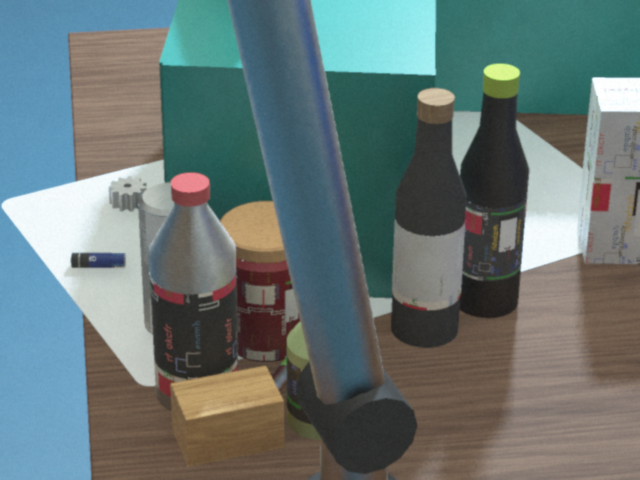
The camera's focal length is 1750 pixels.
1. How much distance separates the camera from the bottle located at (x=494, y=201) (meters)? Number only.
1.51
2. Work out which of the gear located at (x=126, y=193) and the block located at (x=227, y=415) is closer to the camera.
block
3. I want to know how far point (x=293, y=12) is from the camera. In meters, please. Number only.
1.05
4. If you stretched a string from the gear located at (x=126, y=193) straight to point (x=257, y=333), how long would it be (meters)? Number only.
0.29
